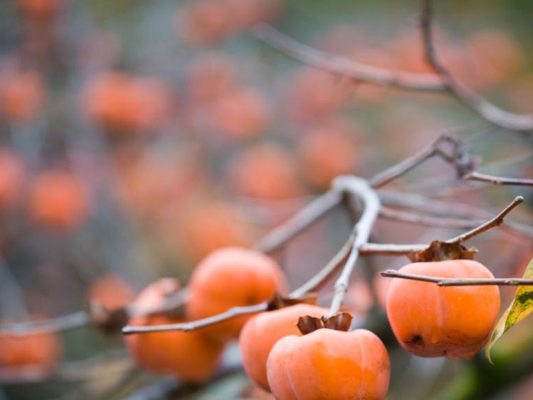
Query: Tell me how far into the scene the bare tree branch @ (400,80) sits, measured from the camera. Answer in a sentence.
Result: It's about 0.934 m away.
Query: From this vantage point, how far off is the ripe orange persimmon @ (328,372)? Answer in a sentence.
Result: I'd say 0.568 m.
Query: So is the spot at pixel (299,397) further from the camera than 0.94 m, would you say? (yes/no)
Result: no
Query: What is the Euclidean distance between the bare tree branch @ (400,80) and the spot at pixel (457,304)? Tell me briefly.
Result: Around 0.408 m, point to point.
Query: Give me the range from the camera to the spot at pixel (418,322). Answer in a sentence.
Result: I'd estimate 0.575 m.
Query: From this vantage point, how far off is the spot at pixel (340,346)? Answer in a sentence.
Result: It's roughly 0.573 m from the lens.
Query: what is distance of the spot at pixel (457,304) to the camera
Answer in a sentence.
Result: Its depth is about 0.568 m.
